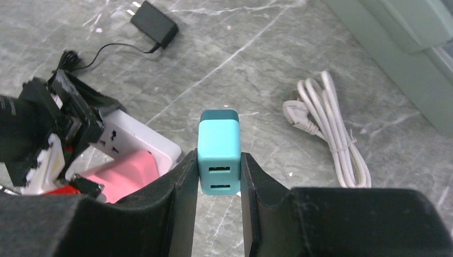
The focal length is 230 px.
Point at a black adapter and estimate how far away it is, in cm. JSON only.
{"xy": [151, 21], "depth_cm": 29.1}
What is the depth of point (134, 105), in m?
0.32
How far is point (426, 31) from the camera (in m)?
0.21
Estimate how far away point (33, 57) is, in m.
0.32
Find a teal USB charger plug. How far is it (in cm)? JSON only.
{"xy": [219, 130], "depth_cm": 14.5}
